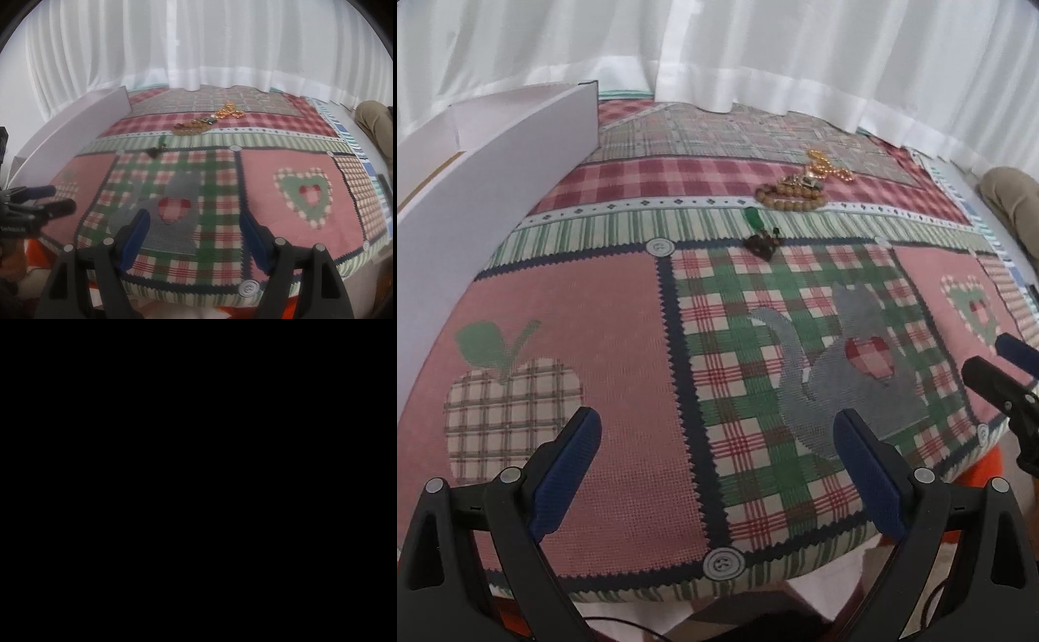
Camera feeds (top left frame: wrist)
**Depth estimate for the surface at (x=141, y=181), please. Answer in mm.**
About 246mm

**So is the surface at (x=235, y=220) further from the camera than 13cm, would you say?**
Yes

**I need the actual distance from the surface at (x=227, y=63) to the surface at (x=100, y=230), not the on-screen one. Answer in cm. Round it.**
About 63cm

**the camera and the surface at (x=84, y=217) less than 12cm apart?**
No

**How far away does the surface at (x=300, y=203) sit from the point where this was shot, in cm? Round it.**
About 18cm

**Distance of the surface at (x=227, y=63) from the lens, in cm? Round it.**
About 46cm

